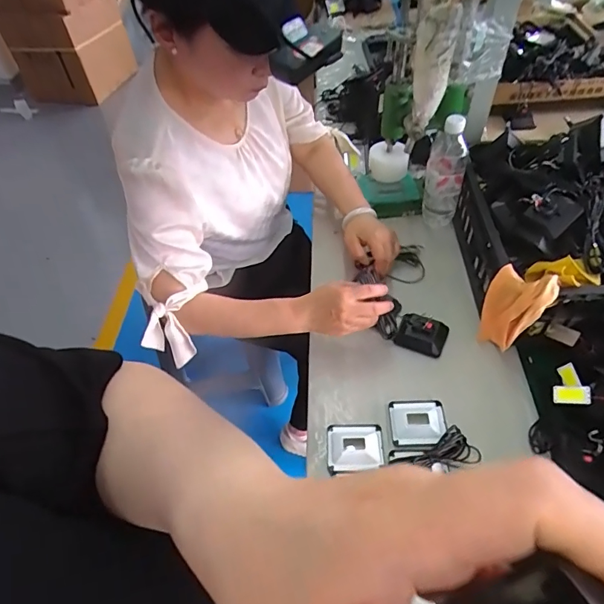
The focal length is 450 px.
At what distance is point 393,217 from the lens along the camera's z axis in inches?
38.28

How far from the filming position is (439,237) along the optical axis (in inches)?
37.54

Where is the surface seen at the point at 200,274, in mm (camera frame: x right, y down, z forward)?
(-165, -45, 727)

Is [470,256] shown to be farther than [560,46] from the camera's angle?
No

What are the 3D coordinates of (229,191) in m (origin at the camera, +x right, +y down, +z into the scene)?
(-0.126, -0.194, 0.780)

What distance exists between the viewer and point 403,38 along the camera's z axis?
0.79m

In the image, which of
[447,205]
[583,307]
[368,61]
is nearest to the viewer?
[583,307]

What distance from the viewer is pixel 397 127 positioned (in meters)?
0.88

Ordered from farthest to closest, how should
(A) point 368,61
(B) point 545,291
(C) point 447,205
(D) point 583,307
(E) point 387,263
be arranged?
(A) point 368,61 > (C) point 447,205 > (E) point 387,263 > (D) point 583,307 > (B) point 545,291

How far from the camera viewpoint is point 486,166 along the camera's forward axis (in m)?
0.86

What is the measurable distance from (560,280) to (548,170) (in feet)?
0.84

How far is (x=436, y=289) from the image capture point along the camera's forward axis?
865 millimetres

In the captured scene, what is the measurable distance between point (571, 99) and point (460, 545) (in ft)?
4.78

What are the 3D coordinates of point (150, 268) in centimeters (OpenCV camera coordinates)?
(-24.1, -5.3, 70.8)

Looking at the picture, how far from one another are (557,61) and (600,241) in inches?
31.86

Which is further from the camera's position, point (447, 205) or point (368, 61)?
point (368, 61)

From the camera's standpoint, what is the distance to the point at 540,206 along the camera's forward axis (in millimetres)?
719

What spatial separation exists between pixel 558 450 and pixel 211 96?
0.72m

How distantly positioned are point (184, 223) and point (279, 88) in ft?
1.07

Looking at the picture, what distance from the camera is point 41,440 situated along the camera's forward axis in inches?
8.47

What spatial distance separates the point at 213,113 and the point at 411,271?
456 mm

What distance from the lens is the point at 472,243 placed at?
85.6 centimetres

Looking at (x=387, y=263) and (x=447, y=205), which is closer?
(x=387, y=263)
